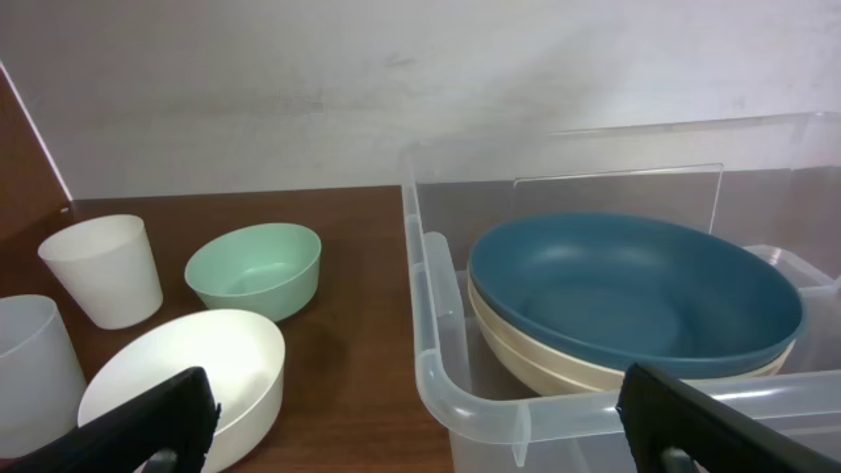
1. Is the mint green bowl at 252,271 leftward or rightward of the gripper?
left
2. Exercise: find the lateral displacement from the fingertips to the blue bowl at 628,289. Roughly is fine.
17 cm to the right
3. Tell me the sideways distance I'd have to cover to line up with the white bowl at 226,340. Roughly is fine.
15 cm to the left
4. How far from the tips of my gripper is the container at 737,178? Roughly is fine.
~42 cm
5. Ignoring left-right and up-down, how far ahead of the fingers along the gripper's pointing direction is the blue bowl at 628,289? Roughly is fine.
~23 cm
